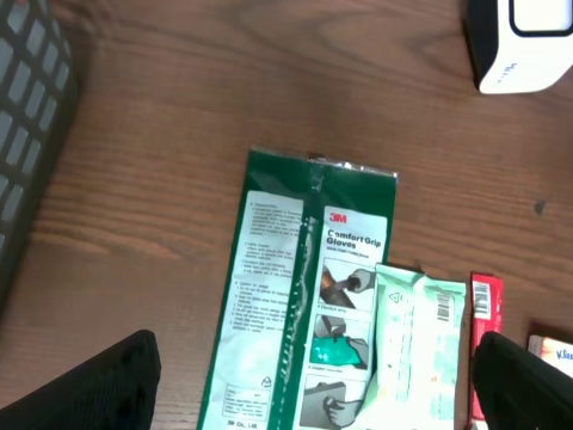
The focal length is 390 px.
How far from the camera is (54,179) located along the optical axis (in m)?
0.348

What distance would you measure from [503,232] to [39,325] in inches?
16.30

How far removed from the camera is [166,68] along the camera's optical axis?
38.0 centimetres

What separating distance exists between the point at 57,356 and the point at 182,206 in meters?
0.152

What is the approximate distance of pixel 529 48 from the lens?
342 mm

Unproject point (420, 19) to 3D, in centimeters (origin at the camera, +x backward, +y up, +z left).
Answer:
(-41.3, 21.4, -14.7)

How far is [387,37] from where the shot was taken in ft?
1.328

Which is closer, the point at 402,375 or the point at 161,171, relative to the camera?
the point at 402,375

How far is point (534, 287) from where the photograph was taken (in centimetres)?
35.0

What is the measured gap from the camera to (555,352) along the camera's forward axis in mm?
309

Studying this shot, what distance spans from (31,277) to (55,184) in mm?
80

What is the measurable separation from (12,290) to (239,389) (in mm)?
200

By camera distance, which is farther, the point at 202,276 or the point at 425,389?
the point at 202,276

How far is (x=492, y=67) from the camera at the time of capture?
1.176ft

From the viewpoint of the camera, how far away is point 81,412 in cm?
7.0

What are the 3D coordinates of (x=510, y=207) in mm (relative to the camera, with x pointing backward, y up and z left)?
(-368, 8, -222)

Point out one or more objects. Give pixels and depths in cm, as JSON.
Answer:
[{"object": "green glove pack", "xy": [310, 287], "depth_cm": 32.4}, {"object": "scanner", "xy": [525, 42], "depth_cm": 34.0}]

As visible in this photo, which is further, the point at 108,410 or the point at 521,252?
the point at 521,252
